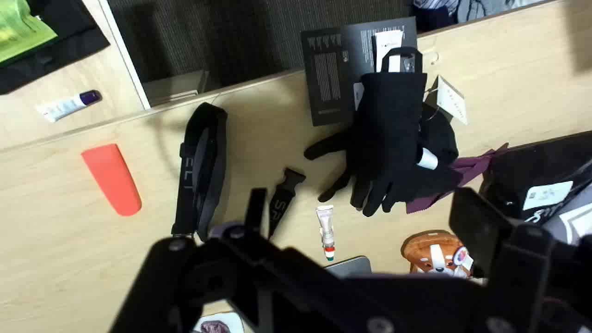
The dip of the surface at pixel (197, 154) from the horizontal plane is 28°.
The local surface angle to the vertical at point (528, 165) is 53°.
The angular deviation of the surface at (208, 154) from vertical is 79°.
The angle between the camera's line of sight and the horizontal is 62°.
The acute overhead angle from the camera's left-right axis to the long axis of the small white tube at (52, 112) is 15°.
